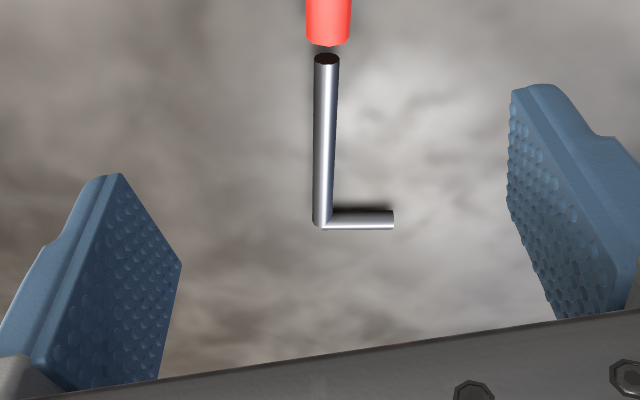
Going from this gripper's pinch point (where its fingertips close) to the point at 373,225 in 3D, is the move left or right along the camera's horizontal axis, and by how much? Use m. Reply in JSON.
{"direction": "right", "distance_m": 0.026}

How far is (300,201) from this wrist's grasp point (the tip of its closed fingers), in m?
0.120

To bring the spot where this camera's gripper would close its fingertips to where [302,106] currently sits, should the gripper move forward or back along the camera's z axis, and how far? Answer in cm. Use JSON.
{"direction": "forward", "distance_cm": 8.1}

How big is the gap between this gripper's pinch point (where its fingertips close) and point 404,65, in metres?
0.092

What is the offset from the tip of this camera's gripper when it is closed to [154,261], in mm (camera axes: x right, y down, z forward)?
(-45, 19, 0)

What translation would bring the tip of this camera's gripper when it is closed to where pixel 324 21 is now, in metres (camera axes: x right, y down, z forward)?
(0.001, -0.058, 0.040)

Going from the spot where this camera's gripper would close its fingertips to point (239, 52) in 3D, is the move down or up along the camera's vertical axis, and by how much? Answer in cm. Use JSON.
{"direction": "up", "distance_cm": 5.5}

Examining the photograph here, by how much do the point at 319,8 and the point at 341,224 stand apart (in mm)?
112

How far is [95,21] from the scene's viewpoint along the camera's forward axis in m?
0.184

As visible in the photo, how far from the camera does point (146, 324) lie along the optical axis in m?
0.122

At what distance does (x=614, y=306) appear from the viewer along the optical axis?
8.1 centimetres

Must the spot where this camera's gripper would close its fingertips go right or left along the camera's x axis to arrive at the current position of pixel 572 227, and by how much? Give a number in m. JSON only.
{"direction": "right", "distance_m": 0.045}

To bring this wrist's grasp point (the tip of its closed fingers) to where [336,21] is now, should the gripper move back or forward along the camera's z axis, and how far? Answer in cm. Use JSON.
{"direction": "forward", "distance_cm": 4.0}

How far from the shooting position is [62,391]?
94mm

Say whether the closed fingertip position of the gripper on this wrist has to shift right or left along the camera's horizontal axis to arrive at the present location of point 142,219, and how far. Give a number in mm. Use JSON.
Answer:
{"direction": "left", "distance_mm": 47}

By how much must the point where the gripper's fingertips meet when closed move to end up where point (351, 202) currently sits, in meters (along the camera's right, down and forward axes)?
(0.015, 0.004, 0.121)

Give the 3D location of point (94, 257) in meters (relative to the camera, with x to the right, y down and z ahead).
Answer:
(-0.049, 0.012, 0.107)

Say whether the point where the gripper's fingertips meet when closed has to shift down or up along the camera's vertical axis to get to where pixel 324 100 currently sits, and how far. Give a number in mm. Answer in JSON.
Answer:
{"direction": "up", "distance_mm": 37}
